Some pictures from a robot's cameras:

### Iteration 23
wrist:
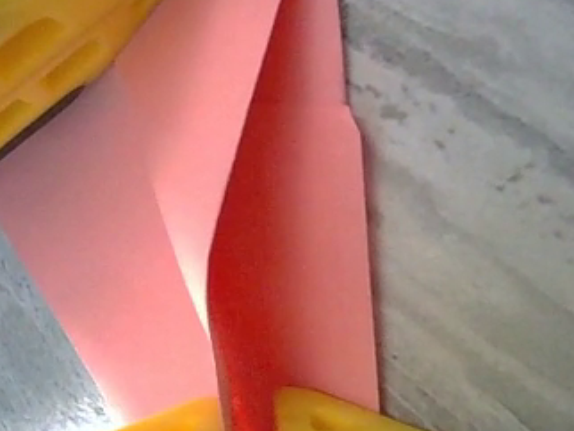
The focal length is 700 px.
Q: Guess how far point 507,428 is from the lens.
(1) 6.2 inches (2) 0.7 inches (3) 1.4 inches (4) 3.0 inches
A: (4)
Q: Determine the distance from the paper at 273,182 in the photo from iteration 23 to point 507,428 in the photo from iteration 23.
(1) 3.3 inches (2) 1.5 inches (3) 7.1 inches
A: (2)
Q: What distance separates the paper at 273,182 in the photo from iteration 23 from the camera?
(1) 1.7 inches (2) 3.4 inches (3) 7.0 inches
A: (2)

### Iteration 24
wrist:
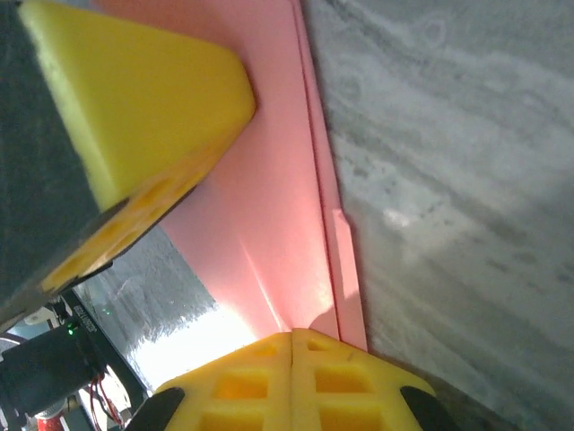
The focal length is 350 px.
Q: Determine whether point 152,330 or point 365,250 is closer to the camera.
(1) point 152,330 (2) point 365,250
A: (2)
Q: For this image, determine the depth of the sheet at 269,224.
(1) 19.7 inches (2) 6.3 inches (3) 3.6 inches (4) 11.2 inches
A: (3)

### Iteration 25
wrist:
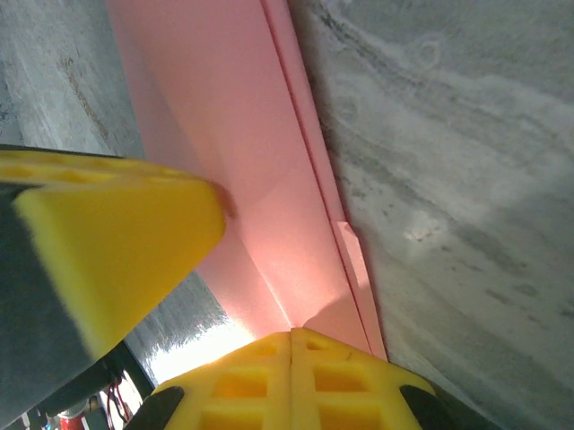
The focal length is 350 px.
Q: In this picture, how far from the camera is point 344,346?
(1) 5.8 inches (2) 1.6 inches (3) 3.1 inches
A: (3)
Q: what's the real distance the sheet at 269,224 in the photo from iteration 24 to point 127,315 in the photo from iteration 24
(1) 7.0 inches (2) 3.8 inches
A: (1)
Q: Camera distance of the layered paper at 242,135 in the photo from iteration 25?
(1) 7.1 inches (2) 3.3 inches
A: (2)
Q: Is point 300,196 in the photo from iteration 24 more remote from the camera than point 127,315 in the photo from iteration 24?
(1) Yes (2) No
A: (2)
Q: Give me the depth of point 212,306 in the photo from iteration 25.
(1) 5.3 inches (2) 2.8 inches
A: (1)
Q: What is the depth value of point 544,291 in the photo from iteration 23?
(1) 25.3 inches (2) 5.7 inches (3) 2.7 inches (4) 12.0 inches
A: (3)
